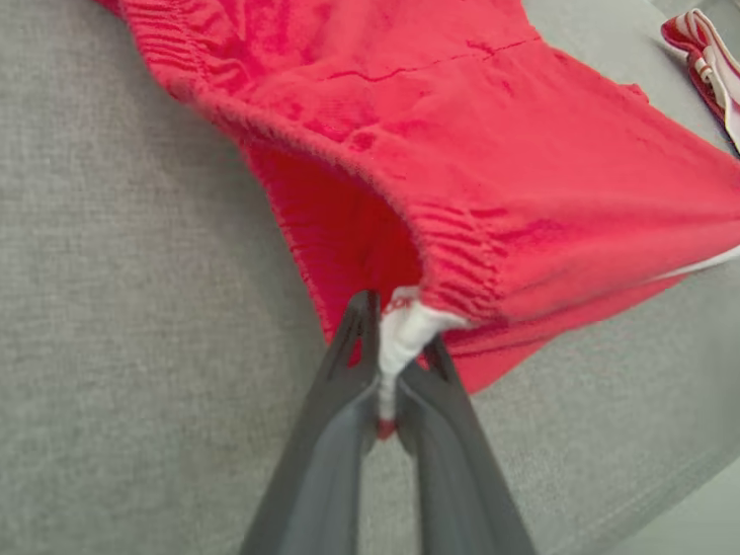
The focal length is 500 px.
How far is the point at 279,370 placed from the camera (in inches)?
5.63

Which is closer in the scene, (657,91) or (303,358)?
(303,358)

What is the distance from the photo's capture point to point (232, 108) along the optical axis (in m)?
0.140

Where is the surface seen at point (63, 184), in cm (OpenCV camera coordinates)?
(-8.3, -2.5, 13.2)

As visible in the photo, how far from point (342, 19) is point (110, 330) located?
15.7 centimetres

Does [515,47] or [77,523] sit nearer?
[77,523]

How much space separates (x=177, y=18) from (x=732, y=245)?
11.53 inches

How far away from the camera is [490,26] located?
0.926ft

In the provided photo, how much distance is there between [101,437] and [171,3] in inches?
5.39

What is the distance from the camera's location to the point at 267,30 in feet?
0.622

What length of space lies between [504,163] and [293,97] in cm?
10.1

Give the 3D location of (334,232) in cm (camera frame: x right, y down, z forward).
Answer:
(-1.1, -1.4, 15.5)

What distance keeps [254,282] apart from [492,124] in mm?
148

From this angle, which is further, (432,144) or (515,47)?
(515,47)

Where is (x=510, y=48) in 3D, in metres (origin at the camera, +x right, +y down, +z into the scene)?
(0.080, -0.130, 0.277)

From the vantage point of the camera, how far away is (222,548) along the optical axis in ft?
0.398

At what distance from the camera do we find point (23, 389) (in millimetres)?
112

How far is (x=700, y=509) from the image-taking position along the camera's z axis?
2.347 ft

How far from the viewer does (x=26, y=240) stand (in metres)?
0.123

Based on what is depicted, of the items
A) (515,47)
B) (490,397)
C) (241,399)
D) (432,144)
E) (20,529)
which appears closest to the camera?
(20,529)

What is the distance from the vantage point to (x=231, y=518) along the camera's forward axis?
124mm

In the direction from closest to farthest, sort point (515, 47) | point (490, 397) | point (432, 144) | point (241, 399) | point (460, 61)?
point (241, 399), point (490, 397), point (432, 144), point (460, 61), point (515, 47)

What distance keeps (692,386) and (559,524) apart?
0.125 meters
